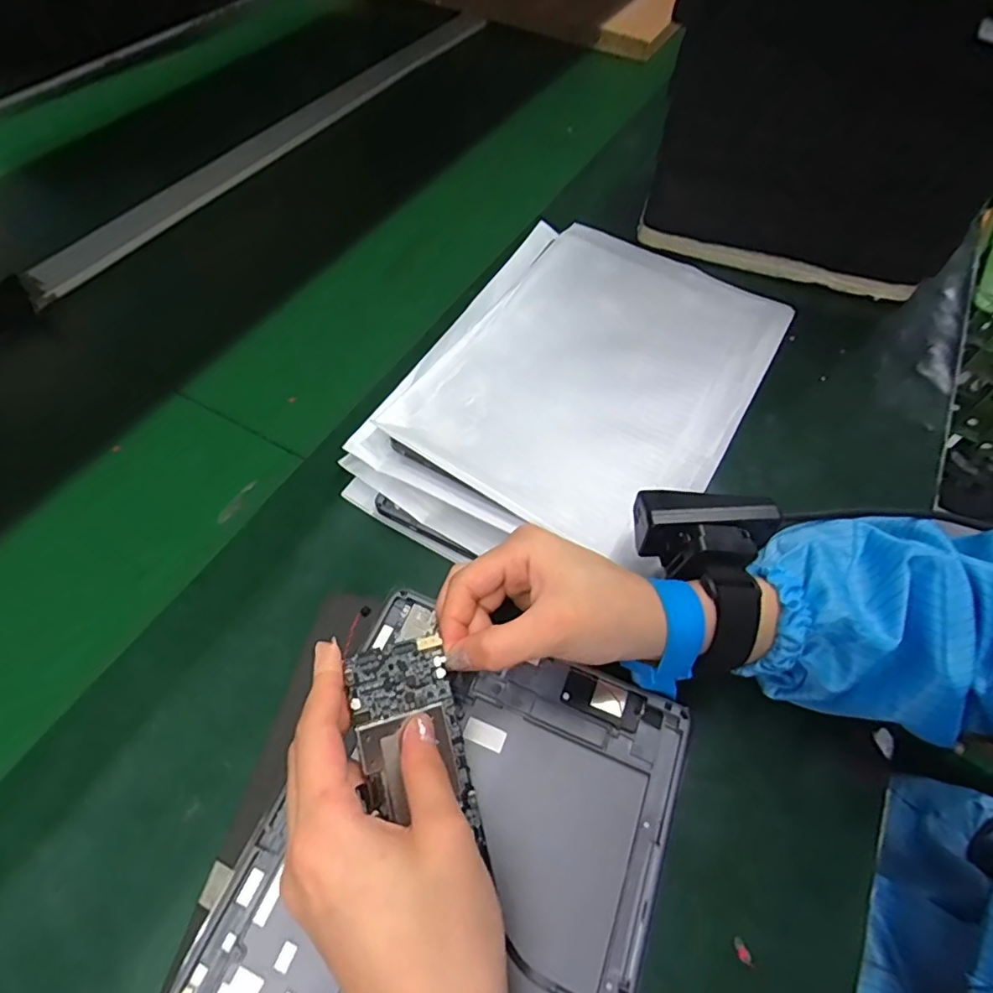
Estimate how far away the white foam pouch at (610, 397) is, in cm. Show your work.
Endpoints: (450, 343), (712, 479)
True size: about 21.4 cm
Size in the image = sqrt((712 - 450)^2 + (479 - 343)^2) = 295 px
Focal length: about 570 px
Distance from the camera = focal length * true size / size in the image = 570 * 21.4 / 295 = 41.3 cm
